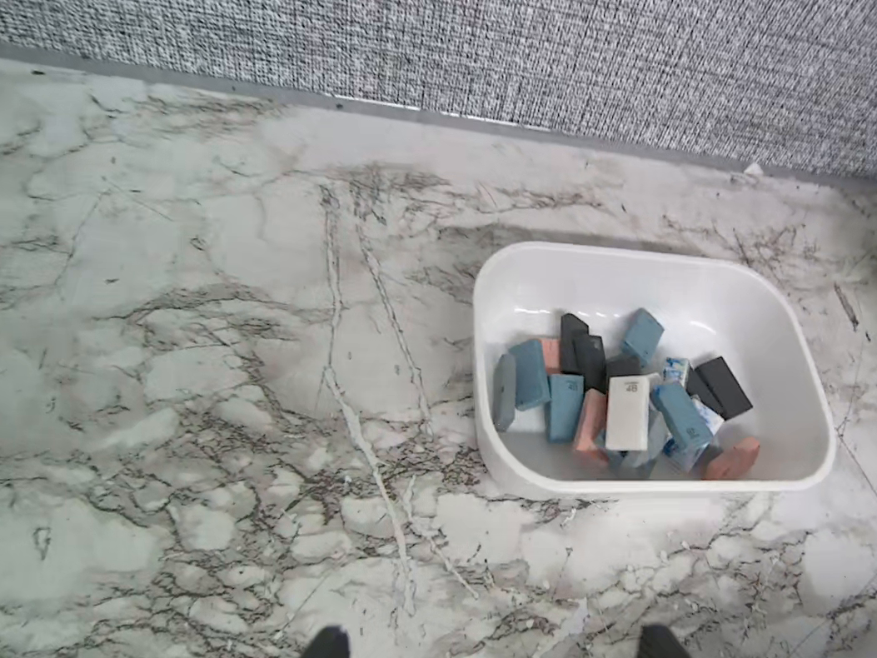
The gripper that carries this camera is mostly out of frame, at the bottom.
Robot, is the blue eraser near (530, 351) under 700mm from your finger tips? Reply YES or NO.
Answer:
YES
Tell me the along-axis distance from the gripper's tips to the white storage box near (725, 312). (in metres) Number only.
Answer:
0.34
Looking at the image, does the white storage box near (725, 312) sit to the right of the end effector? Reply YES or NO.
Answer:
YES
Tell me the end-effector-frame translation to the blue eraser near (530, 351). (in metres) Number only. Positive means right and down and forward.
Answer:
0.03, 0.10, 0.28
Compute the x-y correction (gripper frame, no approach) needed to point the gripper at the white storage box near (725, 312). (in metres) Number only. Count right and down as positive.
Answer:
0.19, 0.10
